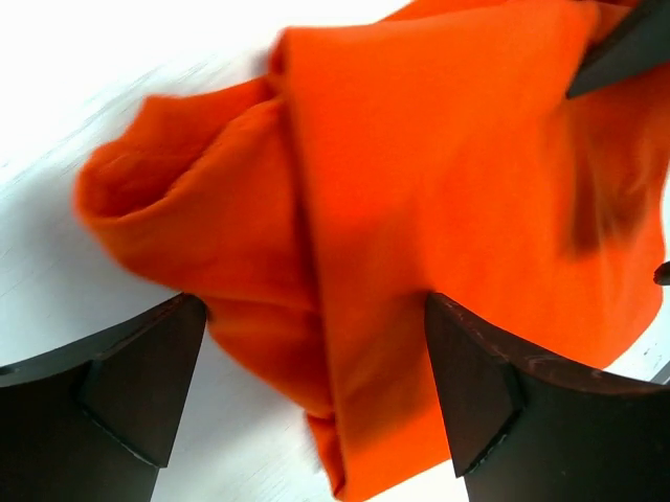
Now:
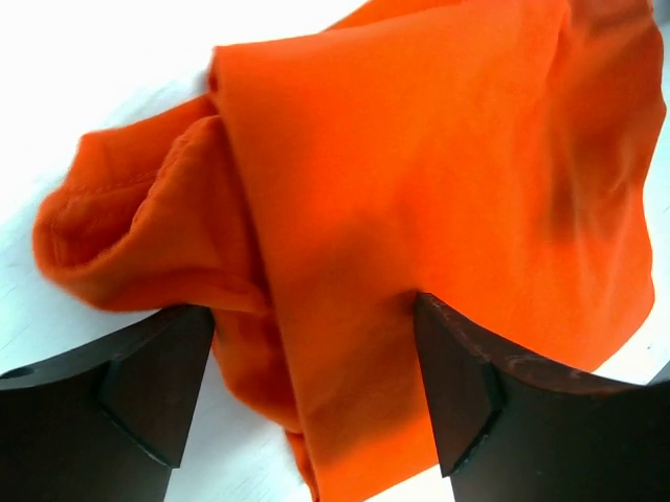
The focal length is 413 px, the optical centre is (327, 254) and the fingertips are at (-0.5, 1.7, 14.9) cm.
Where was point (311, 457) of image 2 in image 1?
[342, 441]
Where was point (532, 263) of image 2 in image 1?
[553, 262]
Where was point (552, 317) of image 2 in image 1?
[568, 313]
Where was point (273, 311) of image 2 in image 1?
[316, 290]
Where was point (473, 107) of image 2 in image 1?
[511, 104]
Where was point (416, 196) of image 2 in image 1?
[455, 190]
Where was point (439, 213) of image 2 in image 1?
[474, 208]
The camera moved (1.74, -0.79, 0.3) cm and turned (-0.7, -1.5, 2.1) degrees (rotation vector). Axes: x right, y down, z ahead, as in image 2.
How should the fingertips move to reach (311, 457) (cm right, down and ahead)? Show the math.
Same point in image 1: (342, 441)
Lens distortion: small
Without the rotation = (342, 441) rotated by (0.7, 1.5, -2.1) degrees = (359, 434)
Parallax in x = 359 − 311 = 48 px
Pixels from centre = 359 − 327 = 32 px
Depth = (focal length × move right − pixels from centre × move ahead) / parallax = (413 × 1.74 − 32 × 0.3) / 48 = (718.62 − 9.6) / 48 = 709.02 / 48 = 14.8 cm
Right of the camera = (x − centre x) × depth / focal length = (311 − 327) × 14.8 / 413 = -0.6 cm
Down from the camera = (y − centre y) × depth / focal length = (457 − 254) × 14.8 / 413 = 7.3 cm
Offset = (right, down, depth) − fingertips = (-0.6, 7.3, 14.8) − (-0.5, 1.7, 14.9) = (-0.1, 5.6, -0.1) cm
Would closing now pinch that exact spot? no
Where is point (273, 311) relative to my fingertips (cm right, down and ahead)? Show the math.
Same point in image 1: (316, 290)
Lens distortion: small
Without the rotation = (316, 290) rotated by (0.7, 1.5, -2.1) degrees = (328, 285)
Parallax in x = 328 − 273 = 55 px
Pixels from centre = 328 − 327 = 1 px
Depth = (focal length × move right − pixels from centre × move ahead) / parallax = (413 × 1.74 − 1 × 0.3) / 55 = (718.62 − 0.3) / 55 = 718.32 / 55 = 13.1 cm
Right of the camera = (x − centre x) × depth / focal length = (273 − 327) × 13.1 / 413 = -1.7 cm
Down from the camera = (y − centre y) × depth / focal length = (311 − 254) × 13.1 / 413 = 1.8 cm
Offset = (right, down, depth) − fingertips = (-1.7, 1.8, 13.1) − (-0.5, 1.7, 14.9) = (-1.2, 0.1, -1.8) cm
Would closing now pinch that exact spot? maybe
